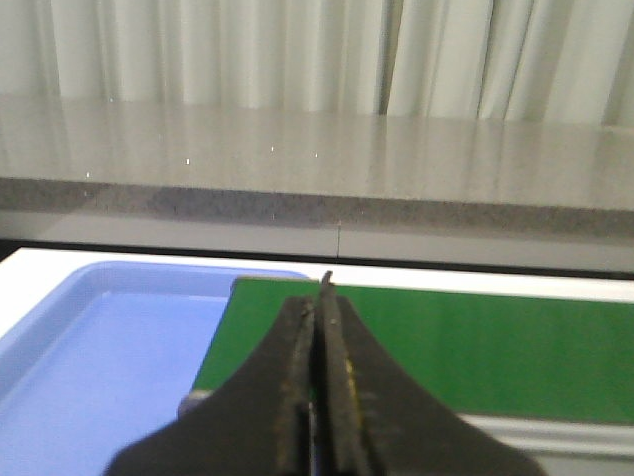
1. Range to the point at <536, 74>? [centimetres]
112.7
2. i need the depth for the point at <428, 422>
[centimetres]
6.9
3. Tell me the distance from the camera to the point at <452, 285>. [centimetres]
60.3
4. In this image, is the point at <188, 201> over 97 cm away from the camera?
No.
5. What's the distance to the point at <93, 45> from the camera position? [centimetres]
110.4
6. The point at <188, 201> and the point at <206, 55>: distance? [centimetres]
62.5
